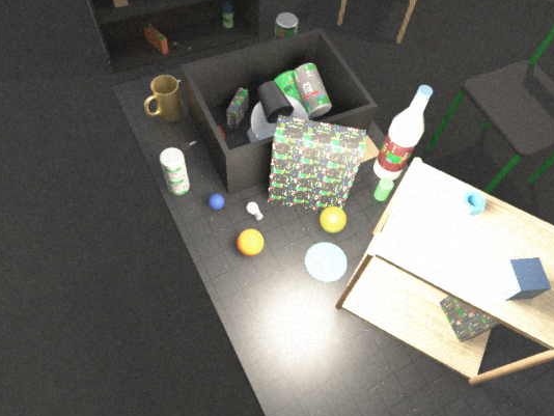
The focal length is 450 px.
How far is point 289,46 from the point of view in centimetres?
120.2

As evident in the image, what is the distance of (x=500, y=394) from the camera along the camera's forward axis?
0.940 metres

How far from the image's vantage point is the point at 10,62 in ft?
7.915

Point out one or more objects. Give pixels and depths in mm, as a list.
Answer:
- can (174, 170): 1032 mm
- cylinder (383, 189): 1110 mm
- nut (475, 200): 789 mm
- bottle (403, 137): 1035 mm

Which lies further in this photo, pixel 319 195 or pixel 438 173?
pixel 319 195

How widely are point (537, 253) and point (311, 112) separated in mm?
605

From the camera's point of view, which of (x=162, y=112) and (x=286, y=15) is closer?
(x=162, y=112)

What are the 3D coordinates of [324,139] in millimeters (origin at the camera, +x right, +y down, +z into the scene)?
(96, -139, 902)

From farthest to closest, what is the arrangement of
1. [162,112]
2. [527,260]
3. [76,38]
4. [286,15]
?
[76,38] → [286,15] → [162,112] → [527,260]

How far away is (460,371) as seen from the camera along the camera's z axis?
3.102 feet

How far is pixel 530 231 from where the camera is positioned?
0.775 metres

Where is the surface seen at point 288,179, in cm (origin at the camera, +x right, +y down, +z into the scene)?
(2.8, -6.5, 103.1)

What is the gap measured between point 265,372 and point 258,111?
630 mm

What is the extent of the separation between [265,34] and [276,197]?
1.838 m

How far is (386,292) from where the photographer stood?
102.3 centimetres

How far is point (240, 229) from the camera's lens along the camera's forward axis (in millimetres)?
1093

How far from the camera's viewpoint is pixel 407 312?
39.46 inches

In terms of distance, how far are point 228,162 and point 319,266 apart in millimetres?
322
